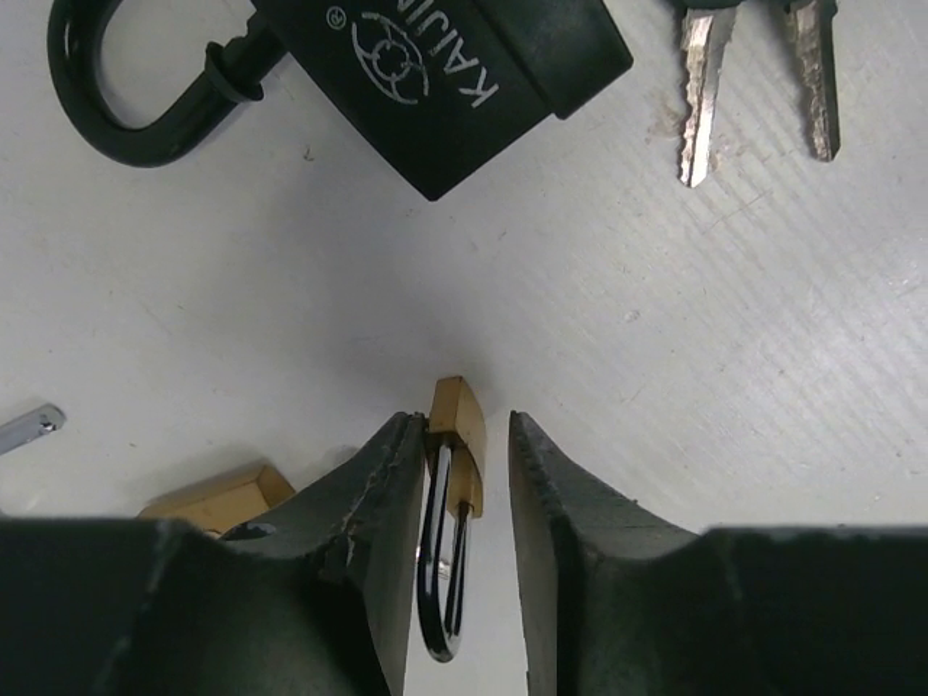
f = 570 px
[request] Working leftmost-first in the camera view, which should be grasped before the other, the thin silver metal key seen at column 814, row 21 or the black padlock seen at column 442, row 80?
[reply] The black padlock.
[request] Viewing this photo upside down, on which side of the thin silver metal key seen at column 814, row 21 does the black padlock seen at column 442, row 80 appear: left or right?
[reply] Right.
